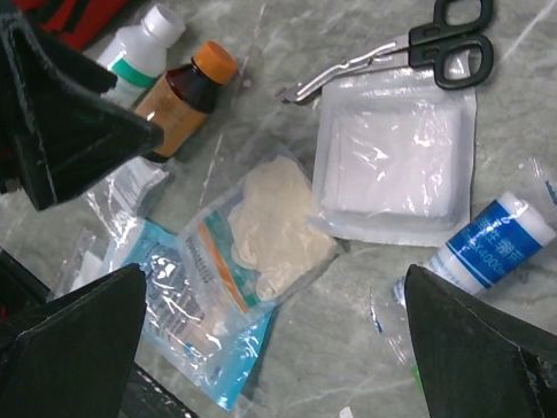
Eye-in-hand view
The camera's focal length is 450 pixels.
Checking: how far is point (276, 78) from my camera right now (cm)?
33.3 cm.

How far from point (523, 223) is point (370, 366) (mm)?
127 mm.

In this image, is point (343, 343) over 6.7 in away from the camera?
Yes.

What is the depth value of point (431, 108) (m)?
0.250 m.

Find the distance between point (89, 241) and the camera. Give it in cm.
43.9 cm.

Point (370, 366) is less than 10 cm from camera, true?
No.

